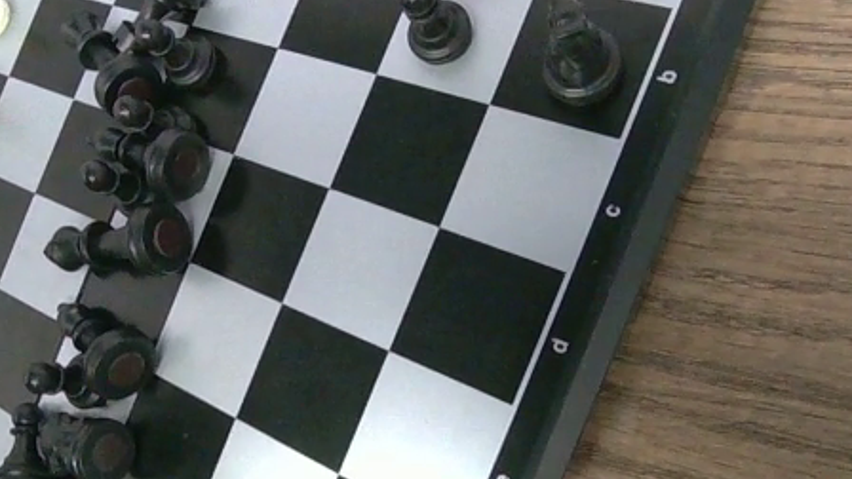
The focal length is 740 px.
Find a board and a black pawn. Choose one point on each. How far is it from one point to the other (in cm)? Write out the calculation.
Board: pixel (388, 327), depth ≈ 17.7 cm
Black pawn: pixel (438, 33), depth ≈ 17.5 cm
Gap across the image ≈ 7.1 cm
Depth gap = 17.7 − 17.5 = 0.2 cm
Straight-line distance = √(gap across the image² + depth gap²) = √(7.1² + 0.2²) = 7.1 cm
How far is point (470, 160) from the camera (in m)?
0.18
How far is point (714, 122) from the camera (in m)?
0.17
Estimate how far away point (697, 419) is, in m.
0.16
